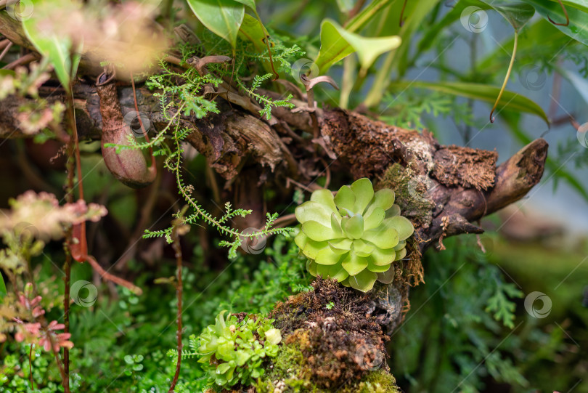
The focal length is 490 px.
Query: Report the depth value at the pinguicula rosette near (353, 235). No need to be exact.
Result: About 0.30 m
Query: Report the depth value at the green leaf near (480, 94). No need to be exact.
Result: About 0.40 m
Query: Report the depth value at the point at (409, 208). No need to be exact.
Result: About 0.32 m
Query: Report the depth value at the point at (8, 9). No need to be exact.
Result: About 0.29 m
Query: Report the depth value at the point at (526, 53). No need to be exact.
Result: About 0.45 m
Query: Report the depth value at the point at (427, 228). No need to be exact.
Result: About 0.32 m
